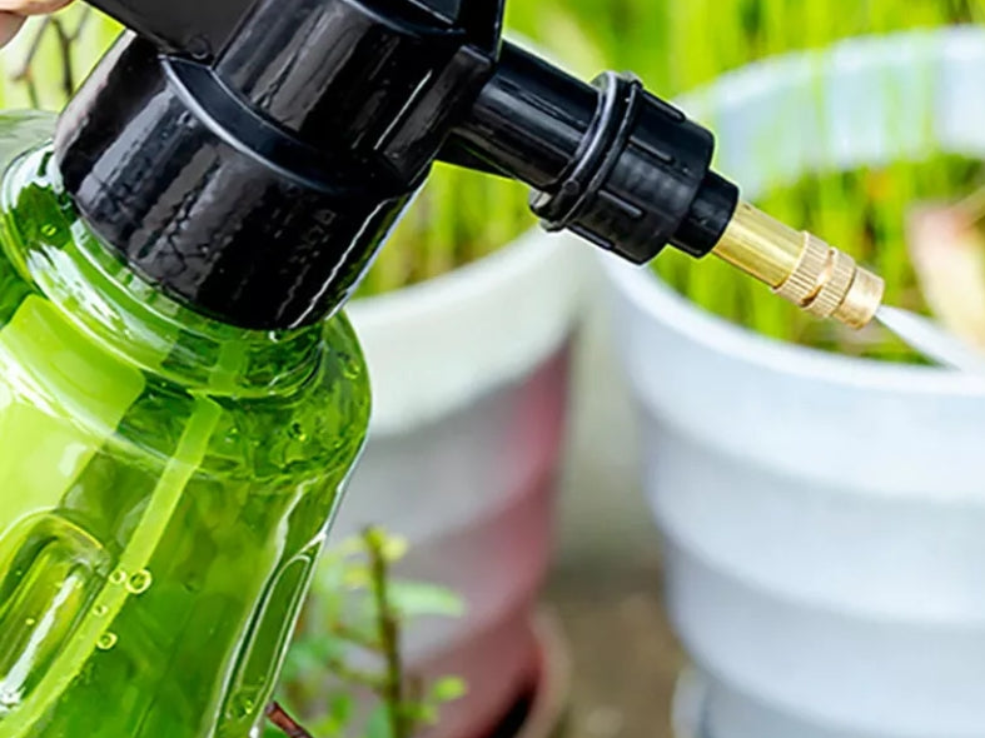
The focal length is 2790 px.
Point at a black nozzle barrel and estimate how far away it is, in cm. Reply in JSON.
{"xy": [600, 158], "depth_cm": 48.0}
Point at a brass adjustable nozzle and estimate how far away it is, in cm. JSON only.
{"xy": [800, 268], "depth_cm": 49.1}
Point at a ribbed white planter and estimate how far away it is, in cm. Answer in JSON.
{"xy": [469, 465], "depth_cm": 86.2}
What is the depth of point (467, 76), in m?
0.469
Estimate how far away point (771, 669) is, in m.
0.812
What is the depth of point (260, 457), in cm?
51.3
